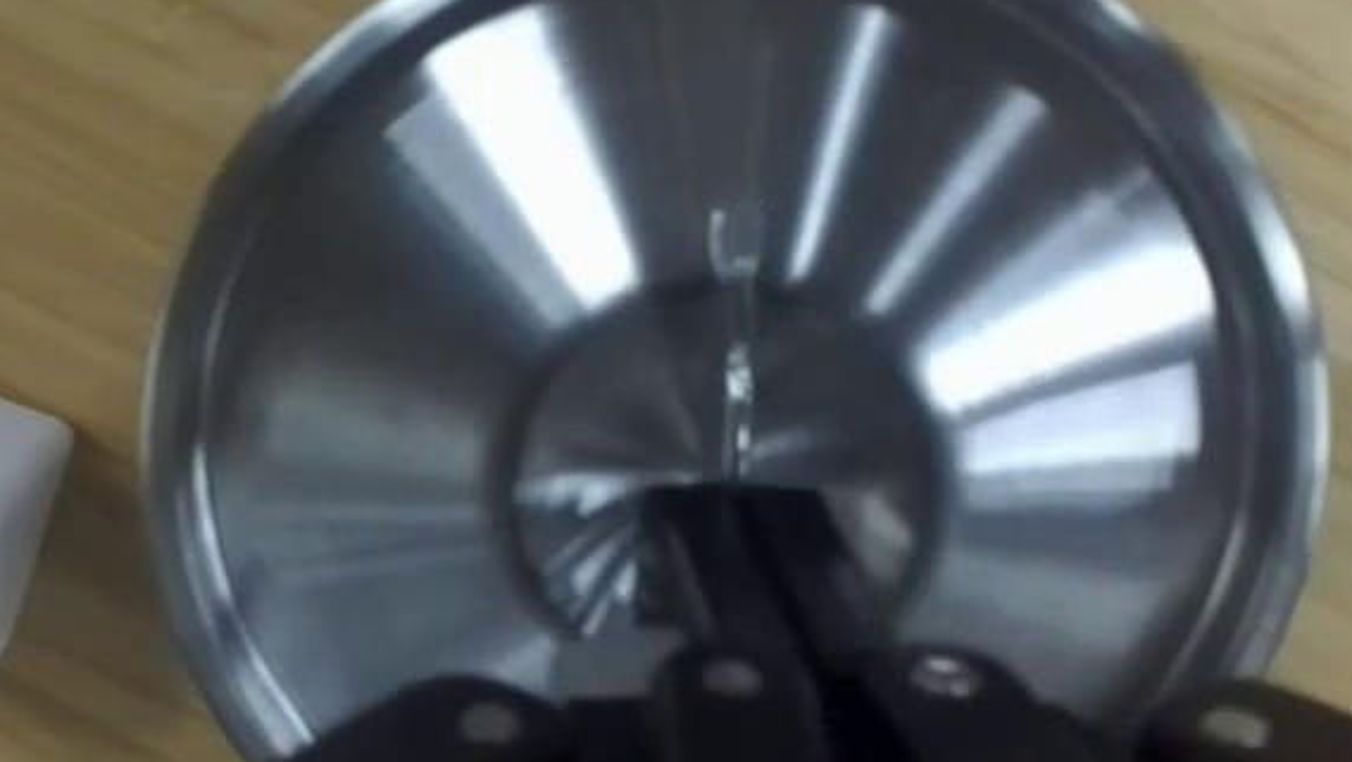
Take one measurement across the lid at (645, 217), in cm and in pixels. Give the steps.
True span: about 11.1 cm
Opposite edges: (190, 241), (1267, 185)
Span in the image = sqrt((1267 - 190)^2 + (241 - 185)^2) = 1078 px
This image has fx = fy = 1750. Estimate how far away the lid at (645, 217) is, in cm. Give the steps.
Depth = focal length * true span / span in the image = 1750 * 11.1 / 1078 = 18.0 cm
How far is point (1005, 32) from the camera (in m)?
0.175
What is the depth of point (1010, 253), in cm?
17.9
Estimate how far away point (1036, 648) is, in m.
0.186
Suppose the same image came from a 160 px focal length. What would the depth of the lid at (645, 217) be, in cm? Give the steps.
Depth = focal length * true span / span in the image = 160 * 11.1 / 1078 = 1.6 cm
